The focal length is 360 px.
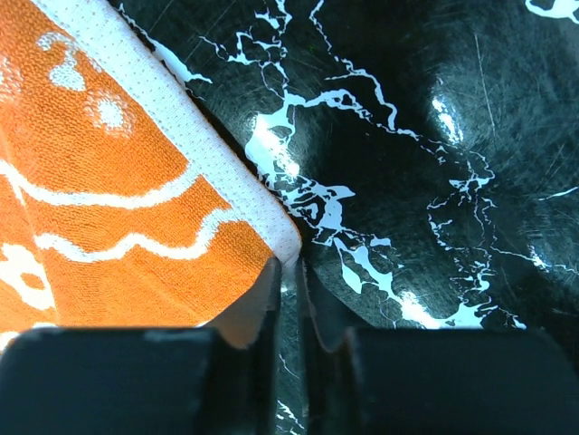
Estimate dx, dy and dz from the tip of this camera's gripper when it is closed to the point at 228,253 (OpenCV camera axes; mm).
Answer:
(-26, -6, 1)

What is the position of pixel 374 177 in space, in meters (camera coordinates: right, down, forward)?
(0.028, -0.015, 0.123)

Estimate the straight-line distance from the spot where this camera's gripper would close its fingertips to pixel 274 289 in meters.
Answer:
0.035

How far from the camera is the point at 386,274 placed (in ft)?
0.476

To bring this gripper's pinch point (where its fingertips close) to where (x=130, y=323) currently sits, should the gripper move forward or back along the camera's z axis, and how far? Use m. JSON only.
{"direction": "forward", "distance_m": 0.041}

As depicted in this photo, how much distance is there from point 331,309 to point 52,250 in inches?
5.55

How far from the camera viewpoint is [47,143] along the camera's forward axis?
5.17 inches

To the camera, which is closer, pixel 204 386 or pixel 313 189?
pixel 204 386

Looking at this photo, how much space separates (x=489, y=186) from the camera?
116 millimetres

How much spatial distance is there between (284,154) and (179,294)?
0.091m

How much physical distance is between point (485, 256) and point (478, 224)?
1.5cm

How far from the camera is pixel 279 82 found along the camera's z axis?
11.2 centimetres

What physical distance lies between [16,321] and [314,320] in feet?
0.738

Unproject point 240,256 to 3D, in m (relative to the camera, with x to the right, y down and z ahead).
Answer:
(-0.022, 0.015, 0.149)

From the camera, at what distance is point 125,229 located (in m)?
0.153

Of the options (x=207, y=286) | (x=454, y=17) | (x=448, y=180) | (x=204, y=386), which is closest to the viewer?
(x=204, y=386)

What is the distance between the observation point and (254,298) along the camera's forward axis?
3.94 inches

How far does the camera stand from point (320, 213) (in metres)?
0.136

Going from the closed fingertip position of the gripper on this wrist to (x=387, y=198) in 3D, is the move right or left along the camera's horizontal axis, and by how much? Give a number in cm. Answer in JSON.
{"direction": "right", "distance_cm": 3.5}

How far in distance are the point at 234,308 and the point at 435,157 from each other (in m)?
0.078

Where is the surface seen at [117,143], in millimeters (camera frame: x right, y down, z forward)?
(-65, -29, 130)

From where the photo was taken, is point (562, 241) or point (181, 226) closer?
point (562, 241)

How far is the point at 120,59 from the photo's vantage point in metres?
0.114

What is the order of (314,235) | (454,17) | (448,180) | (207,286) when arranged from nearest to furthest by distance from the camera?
(454,17) → (448,180) → (314,235) → (207,286)

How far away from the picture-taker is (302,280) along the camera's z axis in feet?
0.408

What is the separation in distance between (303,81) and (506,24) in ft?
0.184

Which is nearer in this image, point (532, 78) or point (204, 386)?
point (204, 386)
